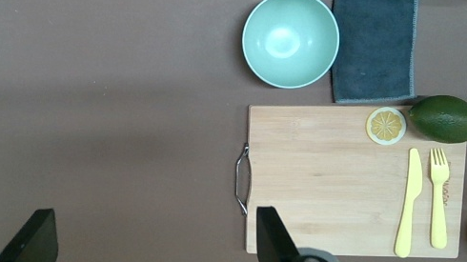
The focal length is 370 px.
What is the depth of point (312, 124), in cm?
55.9
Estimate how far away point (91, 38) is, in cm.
56.8
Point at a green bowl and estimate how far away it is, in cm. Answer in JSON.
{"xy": [290, 32], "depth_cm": 54.6}
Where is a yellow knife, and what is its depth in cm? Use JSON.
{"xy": [415, 170], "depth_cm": 55.9}
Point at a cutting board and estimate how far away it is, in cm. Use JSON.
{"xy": [335, 184], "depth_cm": 56.6}
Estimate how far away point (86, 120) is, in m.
0.58
